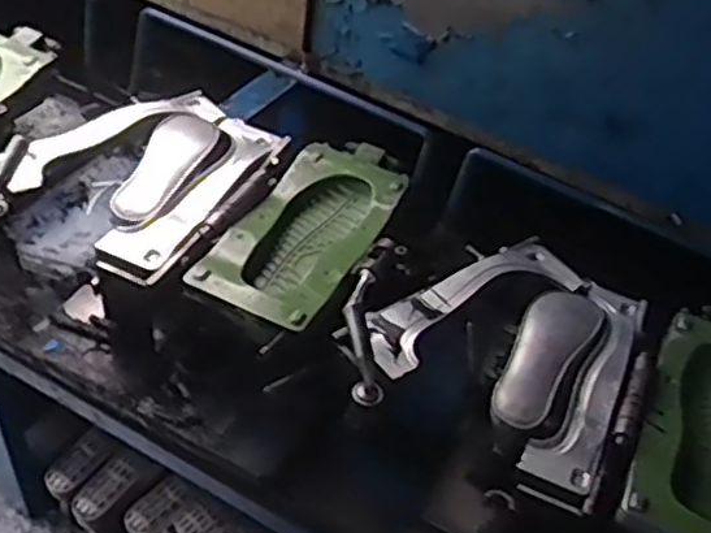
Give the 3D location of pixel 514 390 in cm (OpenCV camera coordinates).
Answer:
(19.0, 14.8, 96.4)

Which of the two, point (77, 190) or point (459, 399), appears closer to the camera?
point (459, 399)

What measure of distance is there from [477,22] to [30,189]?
3.347 ft

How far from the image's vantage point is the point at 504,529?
39.27 inches

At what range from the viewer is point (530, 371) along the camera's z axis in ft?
3.29

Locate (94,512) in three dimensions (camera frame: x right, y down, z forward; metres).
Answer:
(-0.490, 0.462, 1.533)

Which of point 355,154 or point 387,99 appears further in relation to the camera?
point 387,99

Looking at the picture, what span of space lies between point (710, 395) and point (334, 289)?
511 millimetres

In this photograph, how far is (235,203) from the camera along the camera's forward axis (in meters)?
1.16

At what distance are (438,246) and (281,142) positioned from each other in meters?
0.30

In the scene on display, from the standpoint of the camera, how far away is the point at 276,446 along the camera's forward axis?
1062 millimetres

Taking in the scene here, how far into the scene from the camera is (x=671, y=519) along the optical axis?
88.6 centimetres

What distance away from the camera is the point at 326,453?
105.3 centimetres

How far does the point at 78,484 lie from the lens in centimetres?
154.4

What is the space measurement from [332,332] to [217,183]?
0.989ft

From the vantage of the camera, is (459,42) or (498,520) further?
(459,42)

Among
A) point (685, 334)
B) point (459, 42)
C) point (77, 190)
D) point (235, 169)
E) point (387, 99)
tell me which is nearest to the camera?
point (685, 334)

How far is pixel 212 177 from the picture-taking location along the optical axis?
1.20m

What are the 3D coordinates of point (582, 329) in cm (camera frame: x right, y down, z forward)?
(30.9, 8.6, 109.7)

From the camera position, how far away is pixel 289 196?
120.8 cm

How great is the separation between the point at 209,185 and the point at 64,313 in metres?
0.28

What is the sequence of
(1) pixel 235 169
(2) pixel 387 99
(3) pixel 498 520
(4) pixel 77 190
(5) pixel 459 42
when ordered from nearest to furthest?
(3) pixel 498 520
(1) pixel 235 169
(4) pixel 77 190
(5) pixel 459 42
(2) pixel 387 99

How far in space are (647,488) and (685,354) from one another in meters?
0.25
